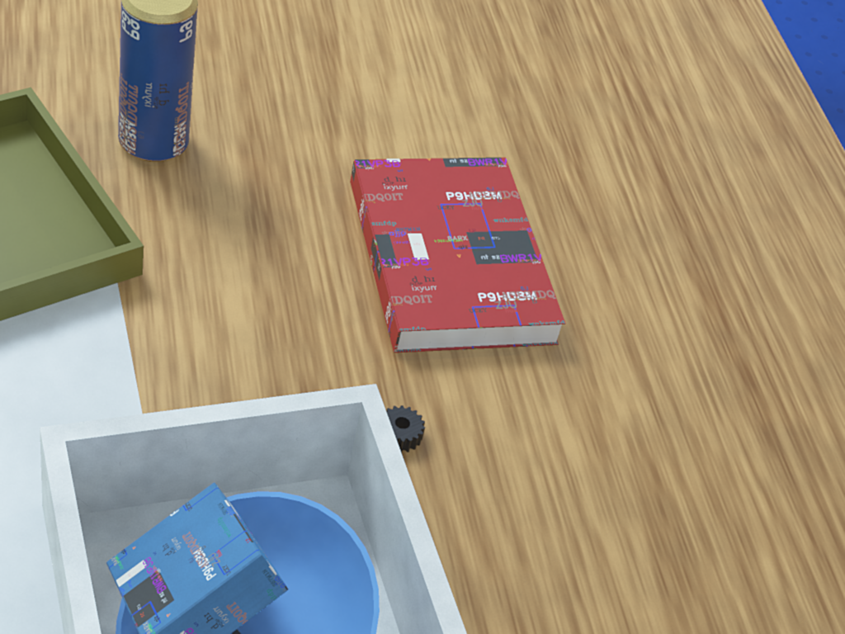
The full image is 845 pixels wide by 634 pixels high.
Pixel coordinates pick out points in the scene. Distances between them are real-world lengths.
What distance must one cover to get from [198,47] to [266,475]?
45.2cm

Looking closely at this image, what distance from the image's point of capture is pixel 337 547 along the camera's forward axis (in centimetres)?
83.9

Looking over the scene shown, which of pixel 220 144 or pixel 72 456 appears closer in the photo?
pixel 72 456

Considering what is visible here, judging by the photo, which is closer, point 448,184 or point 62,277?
point 62,277

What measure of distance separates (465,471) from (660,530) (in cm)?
13.1

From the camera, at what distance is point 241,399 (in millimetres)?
999

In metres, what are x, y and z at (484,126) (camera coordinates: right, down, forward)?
(0.051, -0.155, 1.237)

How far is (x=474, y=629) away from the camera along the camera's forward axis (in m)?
0.91

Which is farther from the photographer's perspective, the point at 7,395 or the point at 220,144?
the point at 220,144

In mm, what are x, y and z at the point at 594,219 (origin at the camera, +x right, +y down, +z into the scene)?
(133, -76, 1180)

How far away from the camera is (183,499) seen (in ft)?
3.06

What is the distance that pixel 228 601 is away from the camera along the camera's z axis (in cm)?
76.7

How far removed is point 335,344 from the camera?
1.05 m

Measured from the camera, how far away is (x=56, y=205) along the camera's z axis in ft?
3.57

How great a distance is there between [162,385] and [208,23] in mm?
400

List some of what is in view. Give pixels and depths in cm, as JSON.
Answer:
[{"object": "book", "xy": [454, 255], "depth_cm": 109.3}, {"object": "can", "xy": [156, 77], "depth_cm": 108.1}]

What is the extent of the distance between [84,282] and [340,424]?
0.745 feet

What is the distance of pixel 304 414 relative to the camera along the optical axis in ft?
2.97
